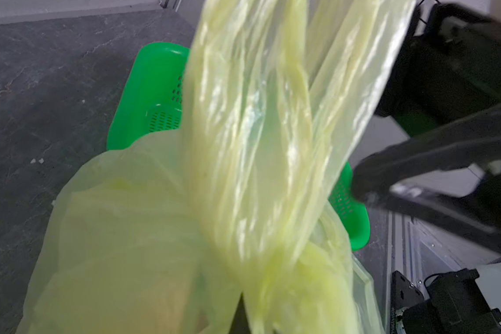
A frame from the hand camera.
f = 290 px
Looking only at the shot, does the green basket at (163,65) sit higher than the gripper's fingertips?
Yes.

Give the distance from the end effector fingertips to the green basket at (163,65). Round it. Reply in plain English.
The Euclidean distance from the gripper fingertips to the green basket at (163,65) is 16 inches.

